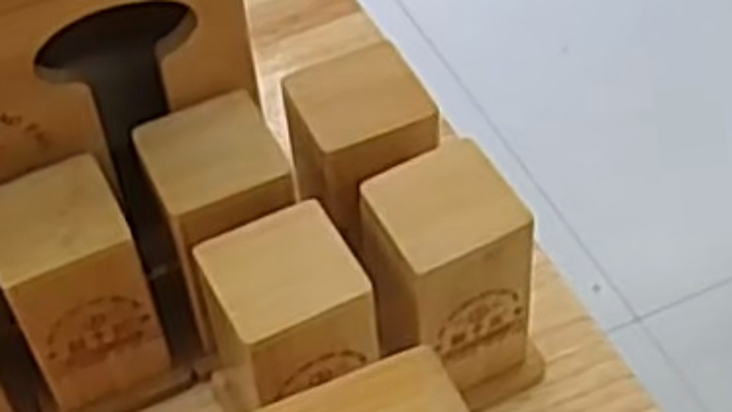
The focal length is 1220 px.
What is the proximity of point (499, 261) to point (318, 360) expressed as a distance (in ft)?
0.21

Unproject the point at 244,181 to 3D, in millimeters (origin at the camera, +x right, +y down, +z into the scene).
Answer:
(-40, -8, 404)

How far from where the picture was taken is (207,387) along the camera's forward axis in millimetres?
444

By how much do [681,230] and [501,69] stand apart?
31.8cm

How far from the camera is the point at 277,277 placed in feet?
1.21

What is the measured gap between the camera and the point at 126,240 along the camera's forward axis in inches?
15.19

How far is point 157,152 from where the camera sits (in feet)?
1.35

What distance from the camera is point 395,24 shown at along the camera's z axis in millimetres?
1600

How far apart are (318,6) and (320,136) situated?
185mm

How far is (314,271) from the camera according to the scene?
371 millimetres

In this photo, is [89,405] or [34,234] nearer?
[34,234]

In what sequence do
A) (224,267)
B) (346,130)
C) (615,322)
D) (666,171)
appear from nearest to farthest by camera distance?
(224,267) → (346,130) → (615,322) → (666,171)

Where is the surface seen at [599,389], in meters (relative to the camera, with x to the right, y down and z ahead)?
(0.083, 0.065, 0.436)

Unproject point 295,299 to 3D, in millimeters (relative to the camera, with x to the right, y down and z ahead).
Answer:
(-21, 28, 365)

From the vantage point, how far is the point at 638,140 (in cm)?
152.0

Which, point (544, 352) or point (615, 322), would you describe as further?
point (615, 322)

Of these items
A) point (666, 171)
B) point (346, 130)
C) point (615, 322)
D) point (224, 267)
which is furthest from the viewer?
point (666, 171)

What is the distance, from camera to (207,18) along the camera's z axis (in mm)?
402

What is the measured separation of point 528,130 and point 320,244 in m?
1.22

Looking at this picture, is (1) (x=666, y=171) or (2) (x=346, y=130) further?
(1) (x=666, y=171)

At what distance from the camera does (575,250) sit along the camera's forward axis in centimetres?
137.1

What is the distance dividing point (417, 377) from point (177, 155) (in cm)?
14.2

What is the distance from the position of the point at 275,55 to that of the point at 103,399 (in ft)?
0.64
